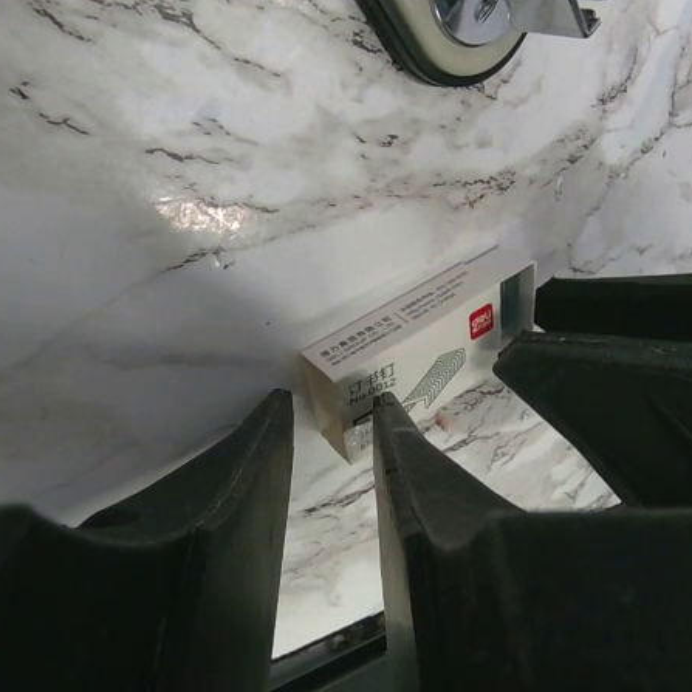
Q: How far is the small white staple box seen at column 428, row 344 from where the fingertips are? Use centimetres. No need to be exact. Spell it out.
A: three centimetres
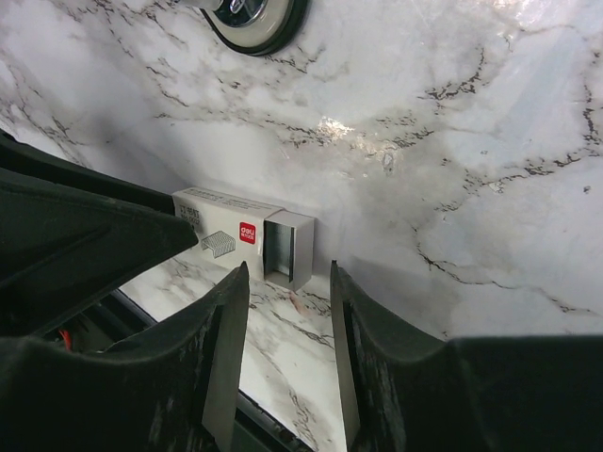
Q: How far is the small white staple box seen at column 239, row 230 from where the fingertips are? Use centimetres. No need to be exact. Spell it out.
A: three centimetres
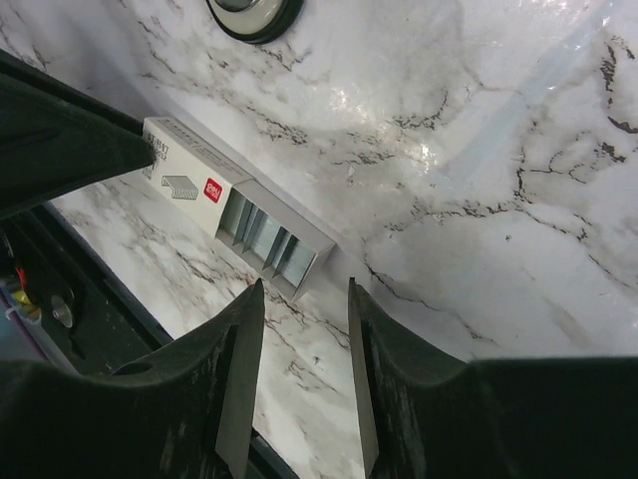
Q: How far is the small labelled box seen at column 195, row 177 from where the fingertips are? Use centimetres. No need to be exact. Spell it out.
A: seven centimetres
